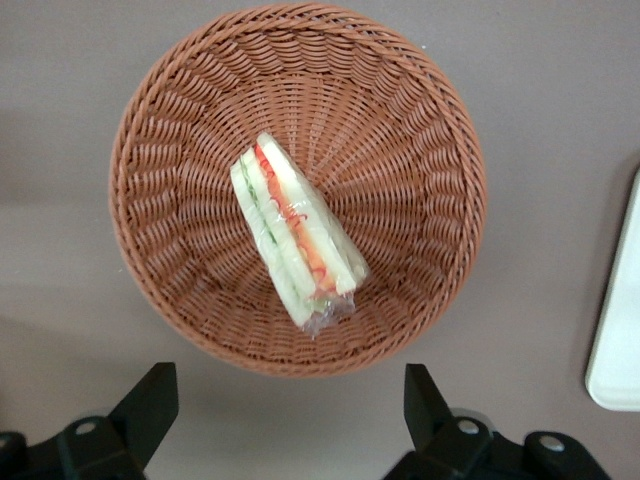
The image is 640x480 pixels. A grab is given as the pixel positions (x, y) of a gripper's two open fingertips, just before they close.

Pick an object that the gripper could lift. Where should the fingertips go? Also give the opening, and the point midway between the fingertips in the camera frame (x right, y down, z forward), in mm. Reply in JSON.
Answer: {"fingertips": [[268, 304], [363, 229]], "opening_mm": 85, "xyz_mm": [-6, 16, 264]}

